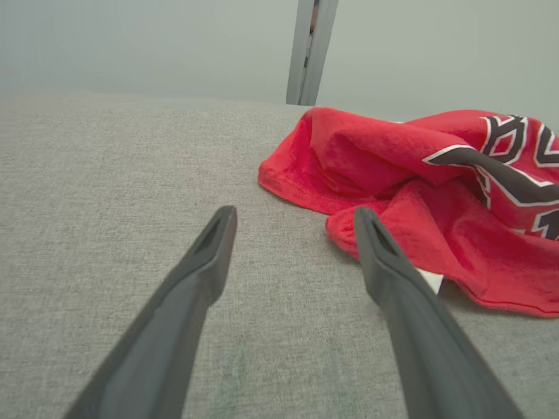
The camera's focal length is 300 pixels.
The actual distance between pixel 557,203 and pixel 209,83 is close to 61.8cm.
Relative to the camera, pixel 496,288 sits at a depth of 17.8cm.
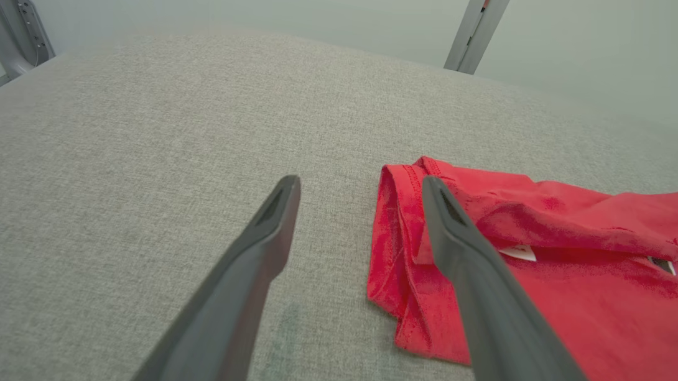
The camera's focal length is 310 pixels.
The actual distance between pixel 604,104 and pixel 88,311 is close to 97.7cm.
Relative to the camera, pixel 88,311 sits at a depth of 14.2cm.
